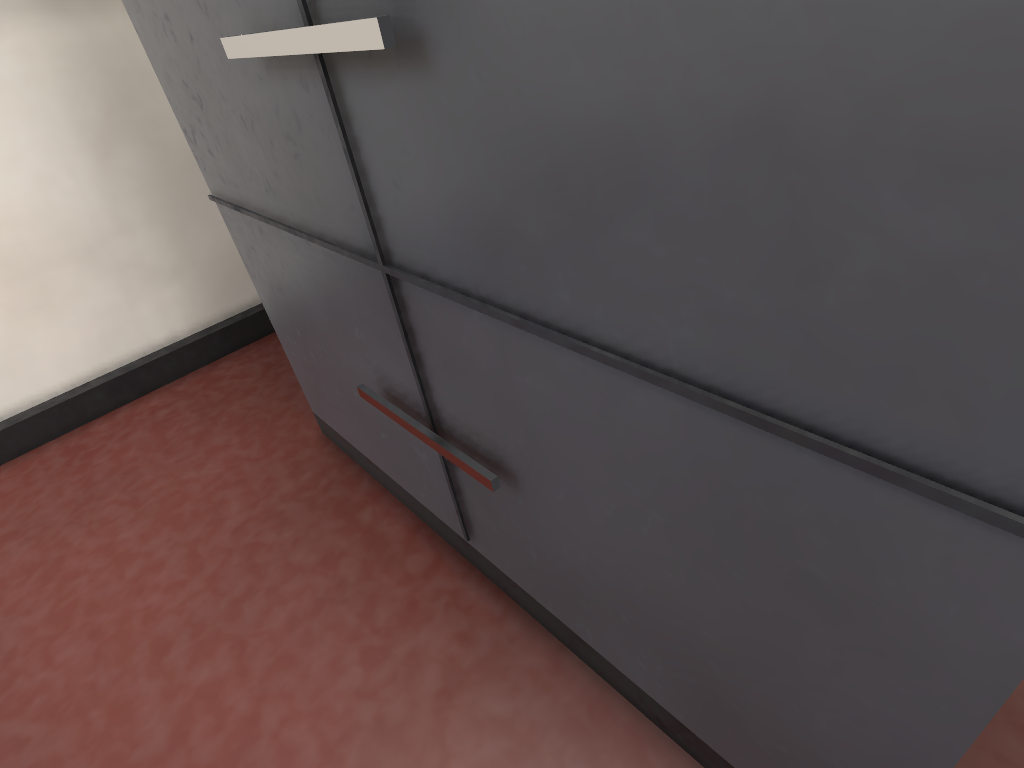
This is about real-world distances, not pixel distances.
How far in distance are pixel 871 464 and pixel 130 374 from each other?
211.2 centimetres

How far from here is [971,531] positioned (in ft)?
1.13

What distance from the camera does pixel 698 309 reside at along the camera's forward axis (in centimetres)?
41.2

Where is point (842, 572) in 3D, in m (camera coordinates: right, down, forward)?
(0.256, 0.146, 0.438)

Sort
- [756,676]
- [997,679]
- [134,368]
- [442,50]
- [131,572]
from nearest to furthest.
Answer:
[997,679], [442,50], [756,676], [131,572], [134,368]

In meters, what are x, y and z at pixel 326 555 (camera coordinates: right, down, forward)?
(-0.407, 0.377, 1.241)

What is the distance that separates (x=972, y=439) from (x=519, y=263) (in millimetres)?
366

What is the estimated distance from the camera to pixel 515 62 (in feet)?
1.38

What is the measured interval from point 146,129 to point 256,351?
2.483ft

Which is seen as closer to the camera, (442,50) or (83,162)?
(442,50)

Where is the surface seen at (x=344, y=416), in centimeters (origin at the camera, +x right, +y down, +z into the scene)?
(-39.1, 7.6, 132.0)

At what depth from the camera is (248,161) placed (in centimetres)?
93.6

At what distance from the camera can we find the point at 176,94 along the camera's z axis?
1.03 metres

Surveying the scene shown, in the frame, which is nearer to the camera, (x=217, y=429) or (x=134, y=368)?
(x=217, y=429)

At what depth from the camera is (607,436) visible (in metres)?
0.58

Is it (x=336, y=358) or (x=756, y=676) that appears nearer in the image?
(x=756, y=676)

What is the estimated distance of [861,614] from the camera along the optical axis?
0.45m

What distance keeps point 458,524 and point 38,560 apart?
3.547ft

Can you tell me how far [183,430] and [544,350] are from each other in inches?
60.43

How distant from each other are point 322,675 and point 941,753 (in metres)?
0.92

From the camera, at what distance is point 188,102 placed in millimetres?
1007

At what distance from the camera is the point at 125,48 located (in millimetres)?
1627

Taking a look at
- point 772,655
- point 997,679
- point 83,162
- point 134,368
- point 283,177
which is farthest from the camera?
point 134,368
